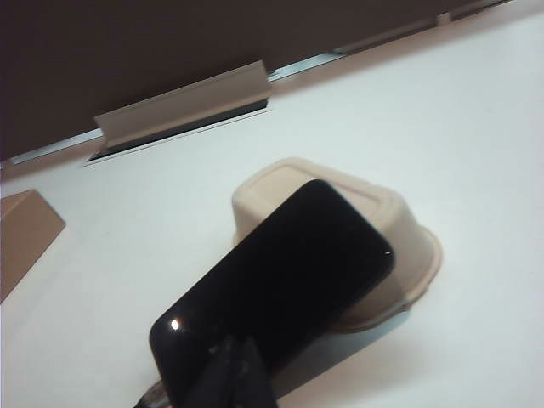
**How far does the phone located at (x=280, y=285) lie from the point of view of this shot? Measure in cm.**
About 23.5 cm from the camera.

**Which is nearer to us in this shot, the point at (x=65, y=314) or the point at (x=49, y=114)?**
The point at (x=65, y=314), by the look of it.

**Please give distance of the point at (x=235, y=127) from the phone located at (x=280, y=285). Measure in cm.**
43.6 cm

